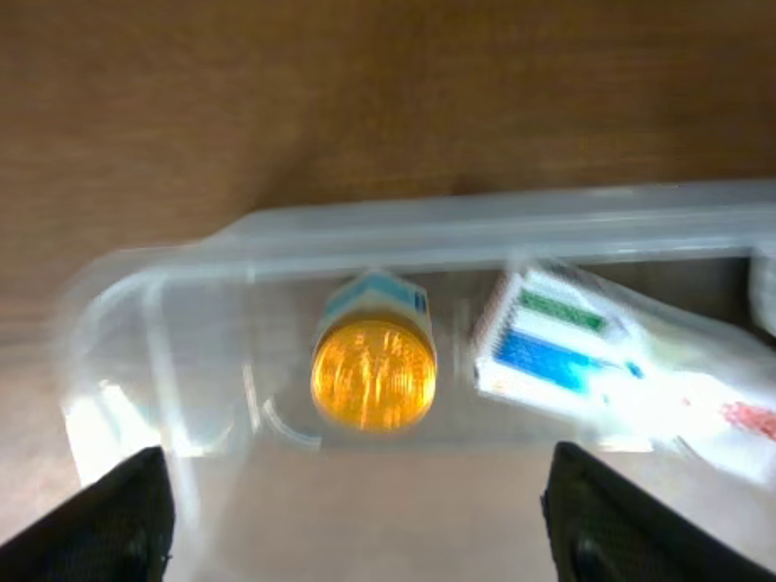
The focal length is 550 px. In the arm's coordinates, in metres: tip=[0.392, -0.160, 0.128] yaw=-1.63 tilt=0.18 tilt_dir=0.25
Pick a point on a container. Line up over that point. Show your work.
Container: pixel (316, 500)
Going straight down, the gripper lands at: (375, 324)
Error right in the image ≈ -0.029 m
Error up in the image ≈ -0.115 m
Image right, in the arm's axes = (cos(yaw), sin(yaw)) = (cos(-1.63), sin(-1.63)) = (-0.059, -0.998)
Image up, in the arm's axes = (-sin(yaw), cos(yaw)) = (0.998, -0.059)
Move = error right · image right + error up · image up = -0.029 · (-0.059, -0.998) + (-0.115) · (0.998, -0.059) = (-0.113, 0.036) m
Goal = tip + move = (0.392, -0.160) + (-0.113, 0.036) = (0.279, -0.124) m
Length of the move = √((-0.113)² + 0.036²) = 0.119 m
Lined up before the move (within 0.02 m)? 0.119 ≥ 0.02, so no
